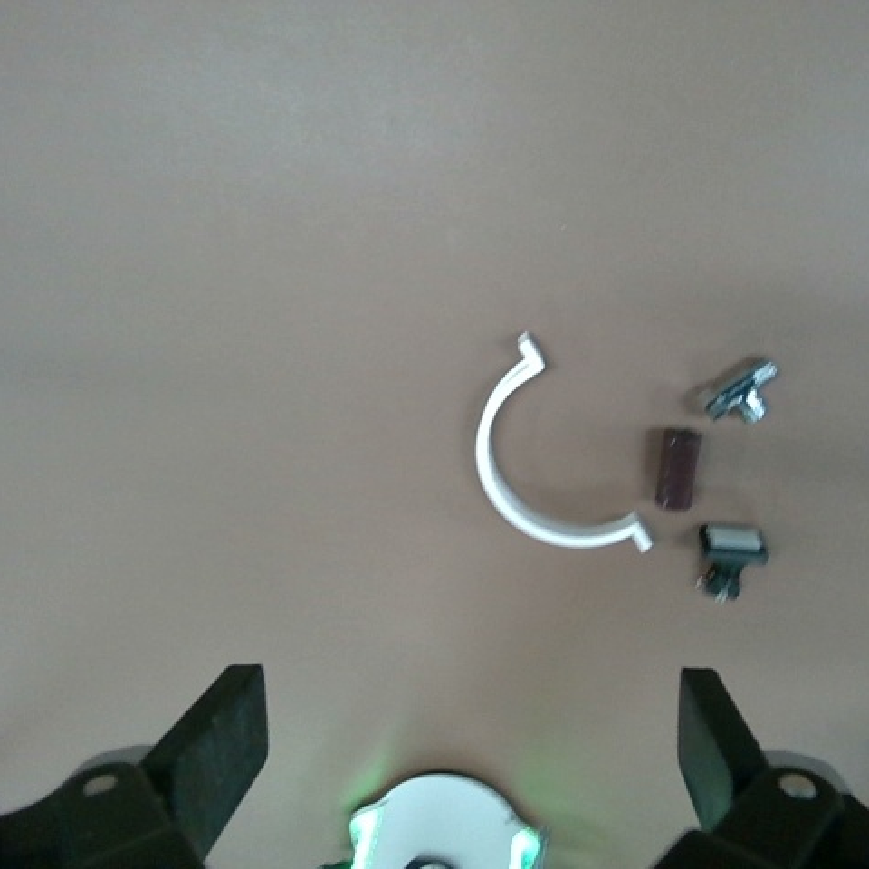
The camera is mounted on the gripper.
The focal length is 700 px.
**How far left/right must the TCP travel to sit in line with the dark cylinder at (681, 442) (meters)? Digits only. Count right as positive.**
0.136

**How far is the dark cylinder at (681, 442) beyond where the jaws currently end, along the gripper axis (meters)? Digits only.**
0.375

